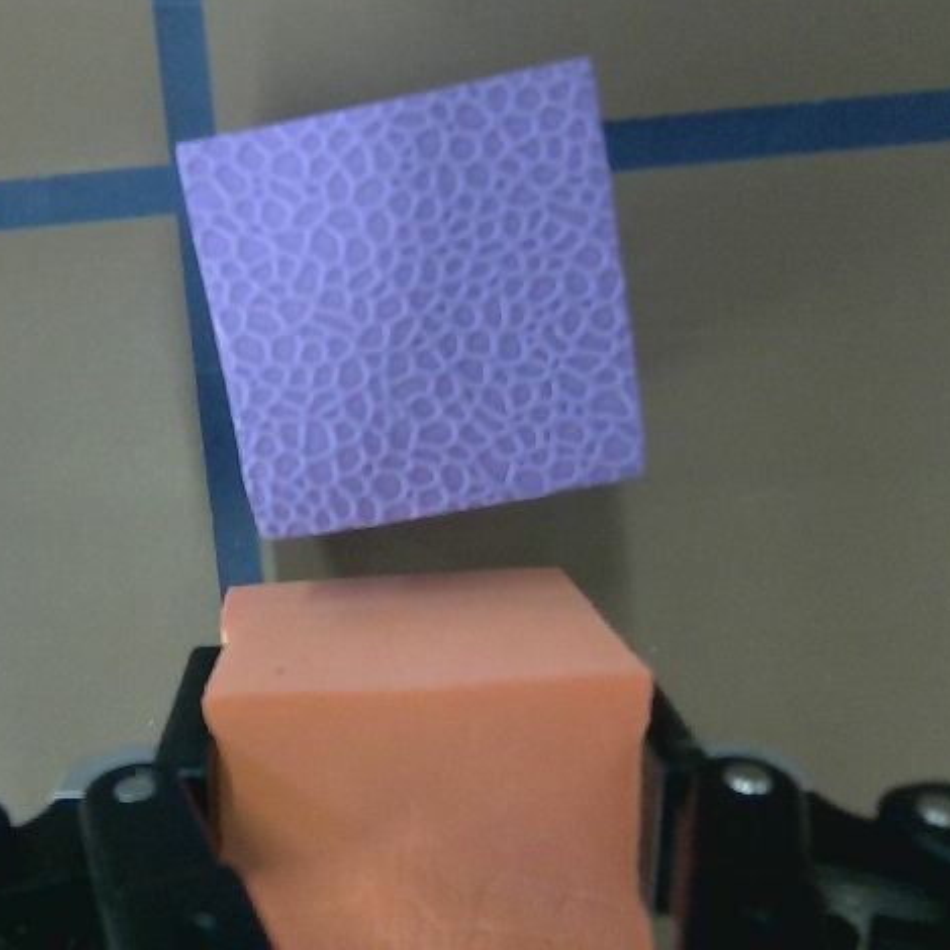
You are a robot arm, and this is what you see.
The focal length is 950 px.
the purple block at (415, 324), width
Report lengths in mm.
59 millimetres

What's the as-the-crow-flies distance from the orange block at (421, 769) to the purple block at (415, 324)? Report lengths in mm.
62 millimetres

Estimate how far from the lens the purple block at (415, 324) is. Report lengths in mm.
136 millimetres

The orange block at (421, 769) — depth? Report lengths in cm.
12.8 centimetres

